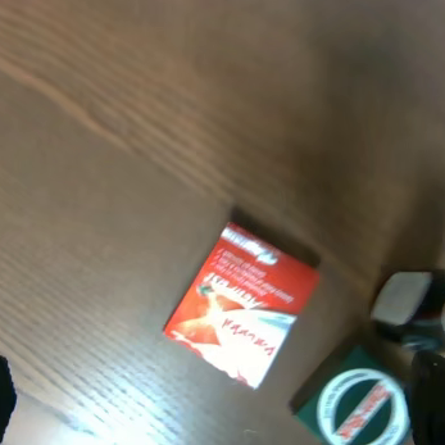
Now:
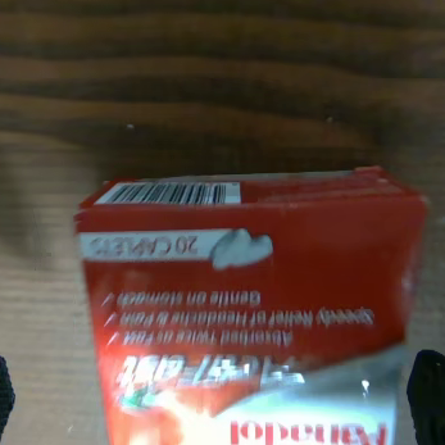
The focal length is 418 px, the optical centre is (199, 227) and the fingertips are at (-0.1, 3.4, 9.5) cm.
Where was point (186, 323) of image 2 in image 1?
[238, 271]
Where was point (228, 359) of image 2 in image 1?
[242, 291]
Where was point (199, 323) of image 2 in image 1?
[241, 273]
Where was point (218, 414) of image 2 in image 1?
[225, 311]
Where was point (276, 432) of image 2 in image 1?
[239, 329]
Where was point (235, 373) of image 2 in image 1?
[240, 298]
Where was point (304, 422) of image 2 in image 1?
[250, 330]
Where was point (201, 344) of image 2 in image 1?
[237, 281]
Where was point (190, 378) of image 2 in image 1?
[225, 291]
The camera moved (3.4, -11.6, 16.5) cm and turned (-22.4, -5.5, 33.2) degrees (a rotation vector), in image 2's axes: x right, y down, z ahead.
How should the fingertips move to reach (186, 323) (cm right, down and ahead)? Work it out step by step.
Same point in image 1: (238, 271)
Lens distortion: small
Corrected for the turn = (238, 271) rotated by (22.4, 5.5, -33.2) degrees = (250, 70)
Disparity in y = 70 - 323 = -253 px
Pixels from centre = 70 - 227 = -157 px
Depth = (focal length * move down - pixels from centre * move ahead) / disparity = (418 * (-11.6) - (-157) * 16.5) / (-253) = (-4848.8 - (-2590.5)) / (-253) = -2258.3 / (-253) = 8.9 cm
Right of the camera = (x - centre x) * depth / focal length = (186 - 199) * 8.9 / 418 = -0.3 cm
Down from the camera = (y - centre y) * depth / focal length = (323 - 227) * 8.9 / 418 = 2.0 cm
Offset = (right, down, depth) - fingertips = (-0.3, 2.0, 8.9) - (-0.1, 3.4, 9.5) = (-0.2, -1.4, -0.6) cm
If I closed now, would that point be between the fingertips? maybe
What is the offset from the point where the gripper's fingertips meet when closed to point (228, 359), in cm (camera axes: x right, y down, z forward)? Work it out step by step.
Same point in image 1: (242, 291)
Lens distortion: small
Corrected for the turn = (242, 291) rotated by (22.4, 5.5, -33.2) degrees = (265, 86)
Disparity in y = 86 - 359 = -273 px
Pixels from centre = 86 - 227 = -141 px
Depth = (focal length * move down - pixels from centre * move ahead) / disparity = (418 * (-11.6) - (-141) * 16.5) / (-273) = (-4848.8 - (-2326.5)) / (-273) = -2522.3 / (-273) = 9.2 cm
Right of the camera = (x - centre x) * depth / focal length = (228 - 199) * 9.2 / 418 = 0.6 cm
Down from the camera = (y - centre y) * depth / focal length = (359 - 227) * 9.2 / 418 = 2.9 cm
Offset = (right, down, depth) - fingertips = (0.6, 2.9, 9.2) - (-0.1, 3.4, 9.5) = (0.7, -0.5, -0.3) cm
If I closed now, would that point be between the fingertips? yes
